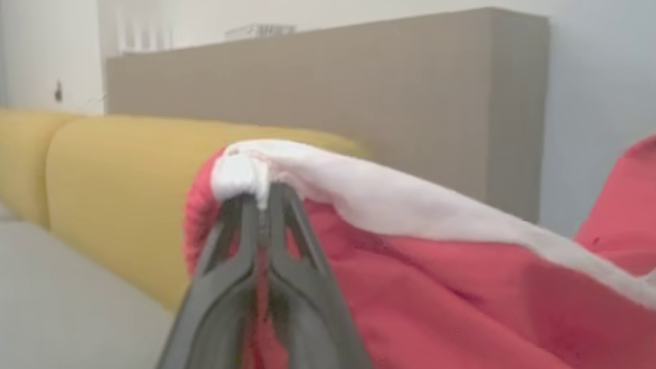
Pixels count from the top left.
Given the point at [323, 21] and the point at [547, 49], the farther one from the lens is the point at [323, 21].
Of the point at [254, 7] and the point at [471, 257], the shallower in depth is the point at [471, 257].
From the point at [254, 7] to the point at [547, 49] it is 93.4 cm.
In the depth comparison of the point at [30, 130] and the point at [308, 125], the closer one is the point at [308, 125].
